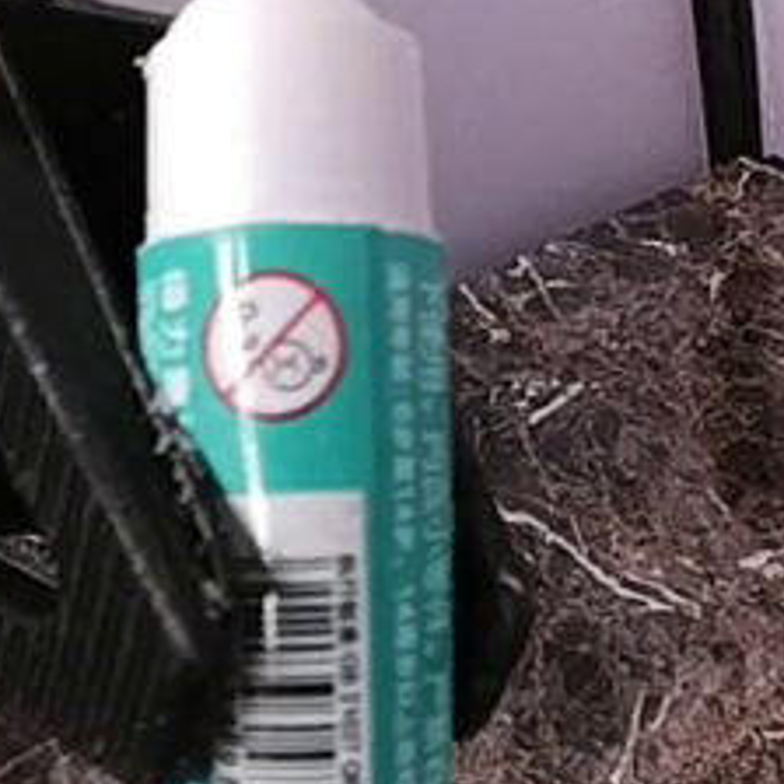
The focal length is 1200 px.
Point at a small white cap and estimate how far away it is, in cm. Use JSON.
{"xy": [281, 89], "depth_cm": 8.0}
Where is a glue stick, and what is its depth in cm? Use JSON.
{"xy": [292, 264], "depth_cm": 8.0}
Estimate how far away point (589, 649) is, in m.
0.482
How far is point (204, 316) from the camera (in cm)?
8.2
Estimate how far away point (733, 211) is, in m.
0.677
